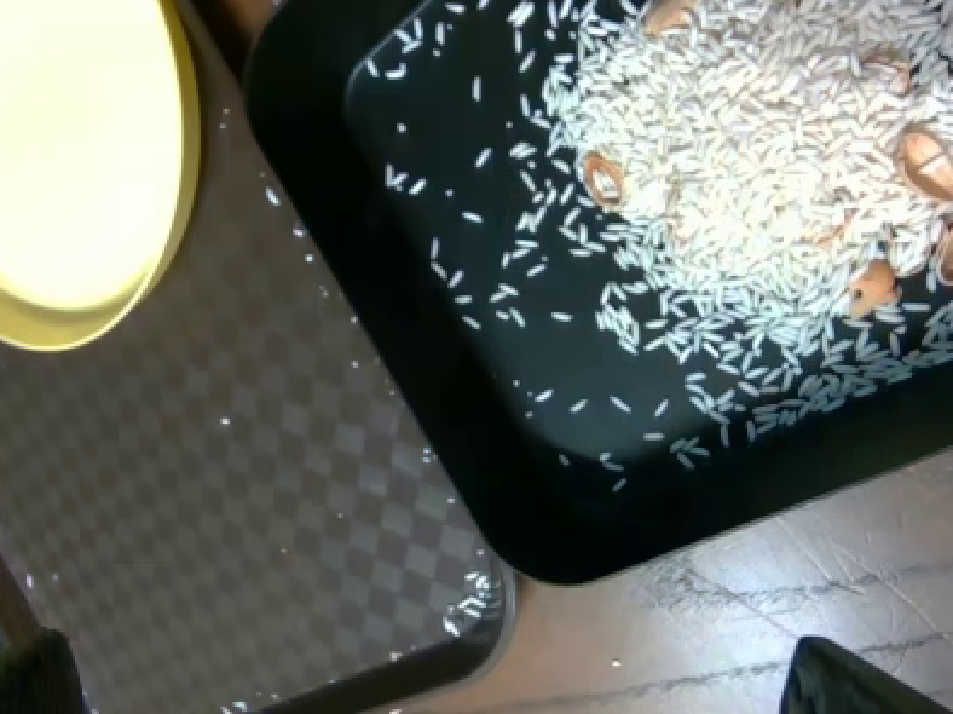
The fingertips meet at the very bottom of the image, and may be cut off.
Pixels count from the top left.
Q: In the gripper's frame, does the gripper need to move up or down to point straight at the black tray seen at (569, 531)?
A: down
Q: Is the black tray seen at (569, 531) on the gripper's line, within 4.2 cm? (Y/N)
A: N
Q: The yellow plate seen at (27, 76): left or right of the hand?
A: left
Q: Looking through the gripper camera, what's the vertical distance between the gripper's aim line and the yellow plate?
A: up: 6.5 cm
